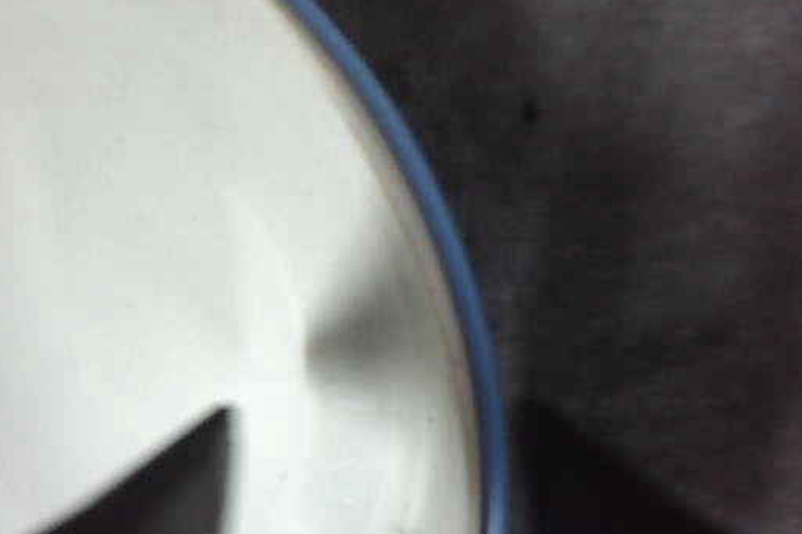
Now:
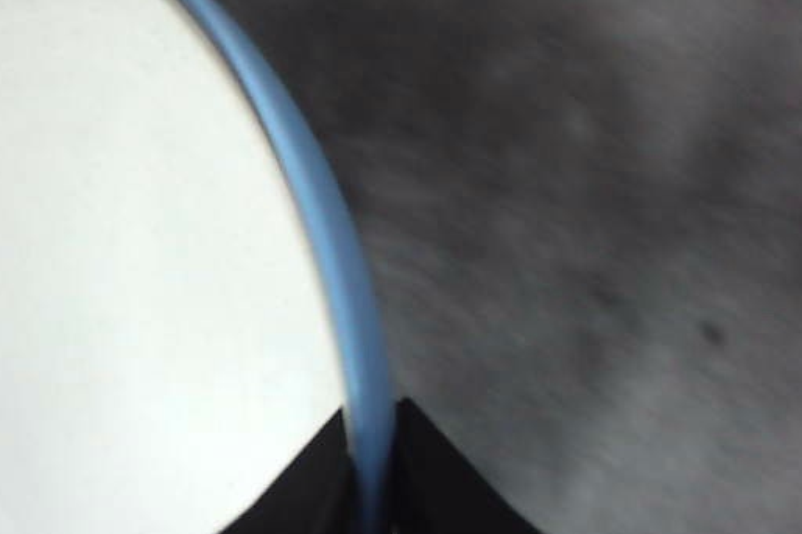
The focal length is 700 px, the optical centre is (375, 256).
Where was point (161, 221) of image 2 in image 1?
out of view
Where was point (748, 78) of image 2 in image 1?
out of view
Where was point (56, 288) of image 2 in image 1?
out of view
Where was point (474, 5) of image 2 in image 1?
out of view
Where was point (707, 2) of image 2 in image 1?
out of view
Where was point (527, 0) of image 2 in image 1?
out of view
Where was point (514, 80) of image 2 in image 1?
out of view
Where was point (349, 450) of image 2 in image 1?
on the gripper
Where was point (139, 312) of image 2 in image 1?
out of view
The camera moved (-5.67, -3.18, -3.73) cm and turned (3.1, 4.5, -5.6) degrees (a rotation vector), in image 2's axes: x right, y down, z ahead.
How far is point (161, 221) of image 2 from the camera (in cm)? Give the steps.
Match in image 1: out of view, so can't triangulate
Depth by eye ≈ 15.1 cm
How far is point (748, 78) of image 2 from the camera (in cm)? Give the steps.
Match in image 1: out of view, so can't triangulate
Depth by eye ≈ 15.2 cm
